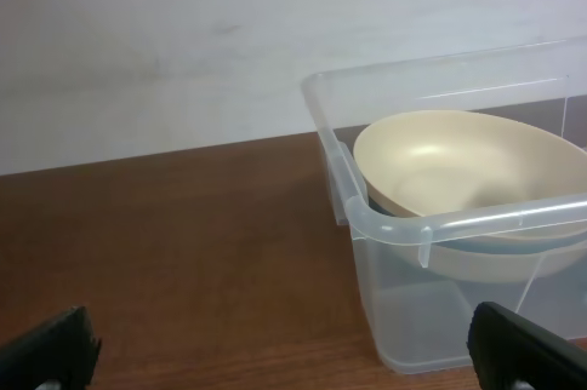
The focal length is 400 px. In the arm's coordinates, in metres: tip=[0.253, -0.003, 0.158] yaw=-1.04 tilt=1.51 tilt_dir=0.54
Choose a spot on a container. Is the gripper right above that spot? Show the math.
Container: at (479, 229)
Going straight down, the gripper lands: below the image
Error right in the image ≈ 0.084 m
Error up in the image ≈ 0.078 m
Image right, in the arm's axes = (cos(yaw), sin(yaw)) = (cos(-1.04), sin(-1.04)) = (0.506, -0.862)
Image up, in the arm's axes = (-sin(yaw), cos(yaw)) = (0.862, 0.506)
Move = error right * image right + error up * image up = 0.084 * (0.506, -0.862) + 0.078 * (0.862, 0.506) = (0.110, -0.033) m
Goal = tip + move = (0.253, -0.003) + (0.110, -0.033) = (0.363, -0.036) m
Length of the move = sqrt(0.110^2 + (-0.033)^2) = 0.115 m
Lined up (within 0.02 m)? 0.115 >= 0.02, so no
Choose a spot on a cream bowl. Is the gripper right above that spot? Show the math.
Cream bowl: at (479, 166)
Going straight down, the gripper lands: below the image
Error right in the image ≈ 0.184 m
Error up in the image ≈ 0.292 m
Image right, in the arm's axes = (cos(yaw), sin(yaw)) = (cos(-1.04), sin(-1.04)) = (0.506, -0.862)
Image up, in the arm's axes = (-sin(yaw), cos(yaw)) = (0.862, 0.506)
Move = error right * image right + error up * image up = 0.184 * (0.506, -0.862) + 0.292 * (0.862, 0.506) = (0.345, -0.011) m
Goal = tip + move = (0.253, -0.003) + (0.345, -0.011) = (0.598, -0.014) m
Length of the move = sqrt(0.345^2 + (-0.011)^2) = 0.345 m
Lined up (within 0.02 m)? 0.345 >= 0.02, so no
